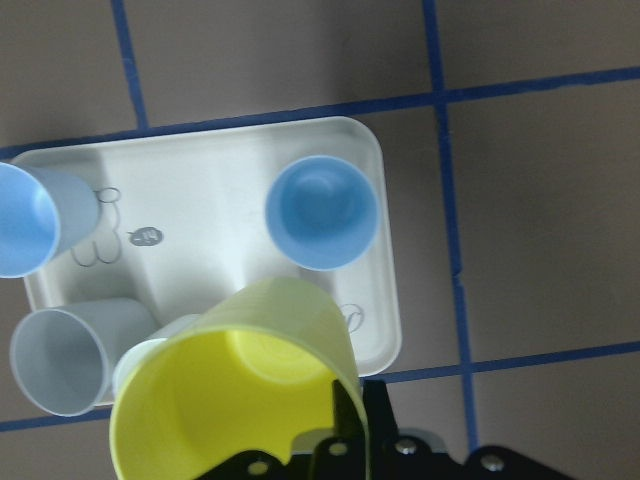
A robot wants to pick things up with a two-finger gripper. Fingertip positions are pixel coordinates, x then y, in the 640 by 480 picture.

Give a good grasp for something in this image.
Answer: [[260, 205], [378, 191]]

